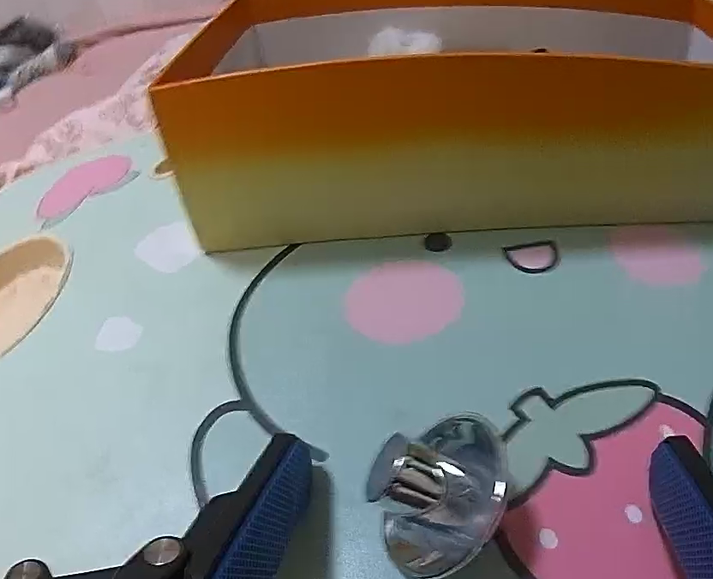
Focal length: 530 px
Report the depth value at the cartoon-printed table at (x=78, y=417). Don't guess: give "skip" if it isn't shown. 167 millimeters
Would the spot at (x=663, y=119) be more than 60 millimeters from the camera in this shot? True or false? True
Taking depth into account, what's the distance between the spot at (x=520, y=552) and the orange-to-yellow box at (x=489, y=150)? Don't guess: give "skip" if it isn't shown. 119 millimeters
